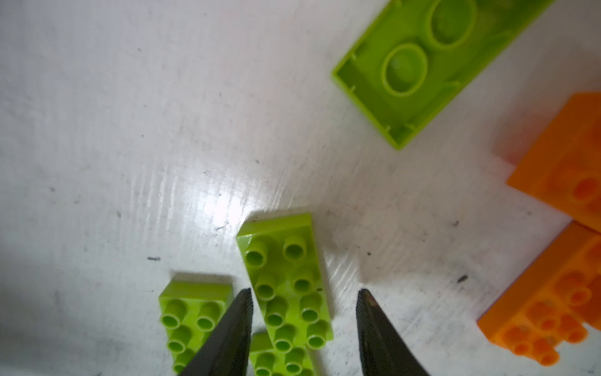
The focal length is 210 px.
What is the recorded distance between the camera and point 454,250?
0.105m

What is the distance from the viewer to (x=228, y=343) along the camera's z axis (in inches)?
2.83

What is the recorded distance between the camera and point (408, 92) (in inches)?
2.78

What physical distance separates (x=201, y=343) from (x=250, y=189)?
0.080 metres

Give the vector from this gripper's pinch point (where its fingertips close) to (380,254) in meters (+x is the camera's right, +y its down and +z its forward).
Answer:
(0.037, -0.018, 0.011)

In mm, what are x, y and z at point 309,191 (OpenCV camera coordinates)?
(2, 3, 94)

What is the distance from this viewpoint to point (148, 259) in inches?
4.15

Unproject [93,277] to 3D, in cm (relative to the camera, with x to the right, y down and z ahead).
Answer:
(-11.0, 4.5, 10.9)

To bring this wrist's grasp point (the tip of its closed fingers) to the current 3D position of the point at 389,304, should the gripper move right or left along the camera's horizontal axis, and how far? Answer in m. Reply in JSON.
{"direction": "right", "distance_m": 0.046}

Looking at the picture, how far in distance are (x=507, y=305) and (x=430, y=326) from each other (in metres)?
0.039

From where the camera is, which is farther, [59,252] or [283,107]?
[59,252]

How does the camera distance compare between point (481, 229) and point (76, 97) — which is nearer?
point (76, 97)

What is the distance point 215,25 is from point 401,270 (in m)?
0.129

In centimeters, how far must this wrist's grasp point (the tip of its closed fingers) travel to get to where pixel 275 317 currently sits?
1.8

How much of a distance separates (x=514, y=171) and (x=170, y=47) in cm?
14.5

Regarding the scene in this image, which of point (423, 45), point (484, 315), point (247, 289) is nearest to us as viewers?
point (423, 45)

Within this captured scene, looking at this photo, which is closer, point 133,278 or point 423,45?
point 423,45

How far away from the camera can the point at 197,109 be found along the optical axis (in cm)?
8.3

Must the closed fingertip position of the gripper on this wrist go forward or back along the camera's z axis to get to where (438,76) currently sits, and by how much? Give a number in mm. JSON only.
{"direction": "back", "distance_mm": 22}

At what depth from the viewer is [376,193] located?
3.74 inches

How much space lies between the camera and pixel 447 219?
0.099 m

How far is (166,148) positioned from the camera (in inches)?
3.45

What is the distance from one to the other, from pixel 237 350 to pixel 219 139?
0.078 m

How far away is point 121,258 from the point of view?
105mm

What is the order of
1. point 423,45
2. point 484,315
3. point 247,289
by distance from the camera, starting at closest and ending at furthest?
1. point 423,45
2. point 247,289
3. point 484,315

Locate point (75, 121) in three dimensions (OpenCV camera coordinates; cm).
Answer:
(-9.2, -2.3, 8.4)

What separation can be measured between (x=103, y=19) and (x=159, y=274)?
0.103 meters
